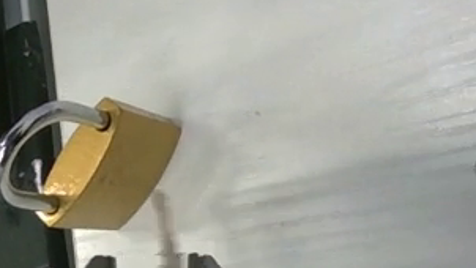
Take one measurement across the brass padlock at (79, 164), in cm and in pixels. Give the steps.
True size ~ 3.6 cm
Opposite edges: (58, 227), (102, 99)
Size in pixels = sqrt((102 - 58)**2 + (227 - 99)**2) = 135 px
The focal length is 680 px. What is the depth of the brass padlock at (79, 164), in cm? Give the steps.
Distance = focal length * true size / size in pixels = 680 * 3.6 / 135 = 18.1 cm
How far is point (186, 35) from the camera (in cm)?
19.6
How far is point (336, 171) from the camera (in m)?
0.17
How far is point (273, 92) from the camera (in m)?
0.18
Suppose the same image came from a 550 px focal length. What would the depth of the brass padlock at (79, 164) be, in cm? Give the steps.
Distance = focal length * true size / size in pixels = 550 * 3.6 / 135 = 14.7 cm
